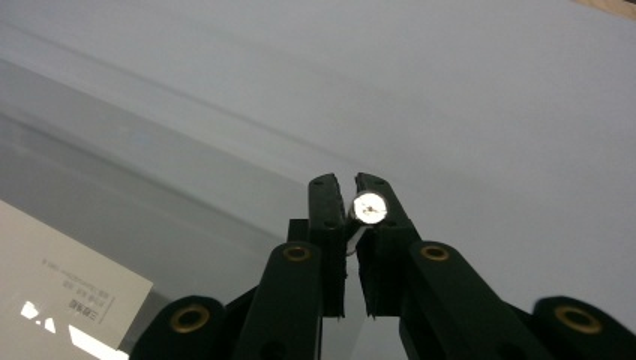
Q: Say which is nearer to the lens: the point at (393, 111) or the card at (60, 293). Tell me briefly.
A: Closer: the card at (60, 293)
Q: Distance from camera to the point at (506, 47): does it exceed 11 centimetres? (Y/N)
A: Y
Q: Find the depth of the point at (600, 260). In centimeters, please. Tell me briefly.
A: It's 17.8 centimetres away.
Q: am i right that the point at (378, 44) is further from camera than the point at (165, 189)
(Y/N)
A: Y
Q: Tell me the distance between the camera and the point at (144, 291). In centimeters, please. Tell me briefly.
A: It's 16.4 centimetres away.
